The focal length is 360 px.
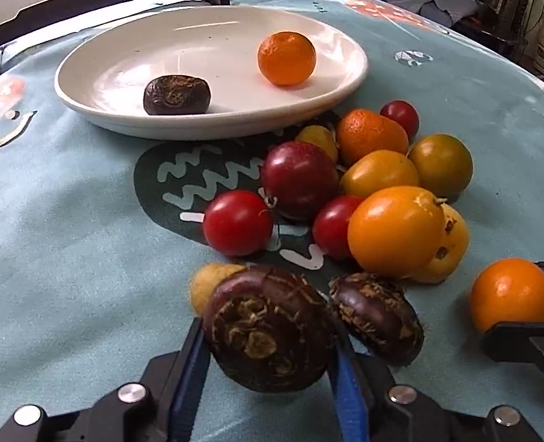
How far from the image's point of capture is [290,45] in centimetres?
24.7

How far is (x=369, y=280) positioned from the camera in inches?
4.99

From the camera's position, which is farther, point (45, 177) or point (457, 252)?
point (45, 177)

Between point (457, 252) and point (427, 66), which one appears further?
point (427, 66)

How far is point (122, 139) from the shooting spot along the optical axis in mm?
218

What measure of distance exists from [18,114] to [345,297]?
0.301 m

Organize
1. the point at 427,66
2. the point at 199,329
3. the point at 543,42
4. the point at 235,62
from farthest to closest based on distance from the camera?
the point at 543,42
the point at 427,66
the point at 235,62
the point at 199,329

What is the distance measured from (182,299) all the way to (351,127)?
5.17 inches

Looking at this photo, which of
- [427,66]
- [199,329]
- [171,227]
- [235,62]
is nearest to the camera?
[199,329]

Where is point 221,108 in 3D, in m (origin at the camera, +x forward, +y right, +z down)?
(0.242, -0.035, -0.079)

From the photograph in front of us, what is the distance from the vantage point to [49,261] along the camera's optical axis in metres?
0.153

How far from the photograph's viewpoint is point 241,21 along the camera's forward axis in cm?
35.1

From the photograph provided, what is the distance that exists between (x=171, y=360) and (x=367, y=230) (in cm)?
8.1

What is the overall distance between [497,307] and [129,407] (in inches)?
5.14

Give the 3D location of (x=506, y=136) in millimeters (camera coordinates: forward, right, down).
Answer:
(259, 206, -76)

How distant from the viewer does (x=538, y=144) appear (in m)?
0.256

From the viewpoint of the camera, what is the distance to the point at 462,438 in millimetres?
63

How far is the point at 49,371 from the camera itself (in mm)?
118

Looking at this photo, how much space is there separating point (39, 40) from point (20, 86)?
182 mm

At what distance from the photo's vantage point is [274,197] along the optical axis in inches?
6.78

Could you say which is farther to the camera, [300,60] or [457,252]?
[300,60]

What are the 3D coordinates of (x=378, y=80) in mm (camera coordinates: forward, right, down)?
(301, 98, -130)

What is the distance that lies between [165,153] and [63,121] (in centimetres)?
10.9
